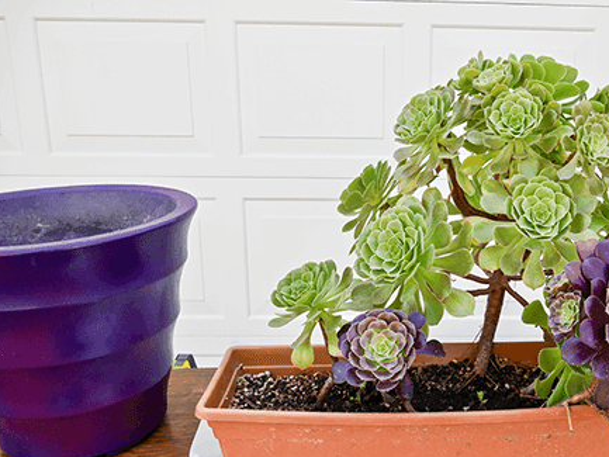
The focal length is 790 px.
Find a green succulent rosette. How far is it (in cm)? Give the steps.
Location: (415, 259)
Endpoints: (405, 310), (426, 190)
Apparent span = sqrt((426 - 405)^2 + (310 - 190)^2) = 122 px
Real span: about 13.7 cm
Distance from the camera = focal length * real span / apparent span = 790 * 13.7 / 122 = 88.7 cm
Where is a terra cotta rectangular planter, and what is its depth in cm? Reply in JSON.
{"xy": [408, 439], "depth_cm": 92.1}
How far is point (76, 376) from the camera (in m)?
0.95
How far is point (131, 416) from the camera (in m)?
1.03
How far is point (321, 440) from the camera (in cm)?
92.0
